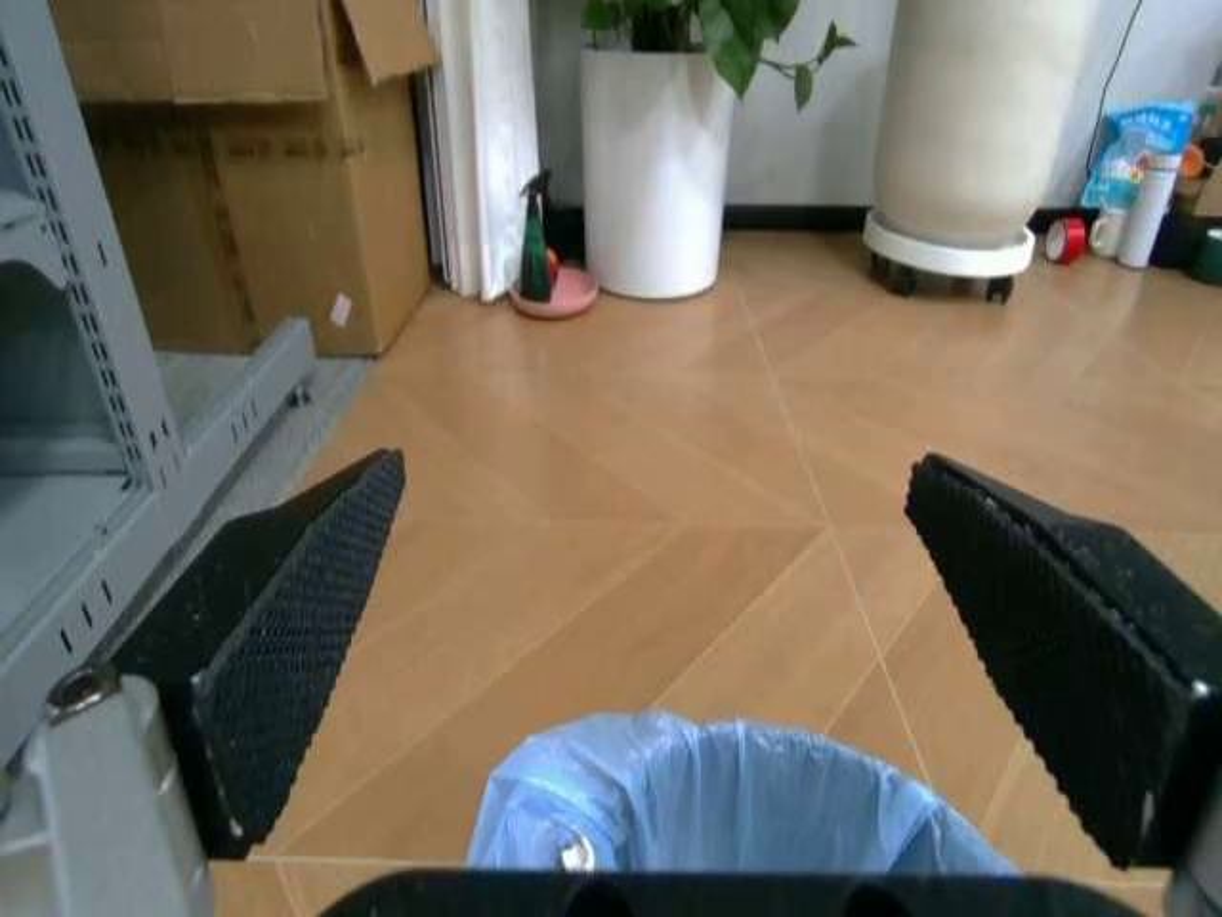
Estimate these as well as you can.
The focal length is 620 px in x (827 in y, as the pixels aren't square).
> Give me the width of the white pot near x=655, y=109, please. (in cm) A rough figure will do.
32cm.
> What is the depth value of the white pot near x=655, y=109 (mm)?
1314mm.
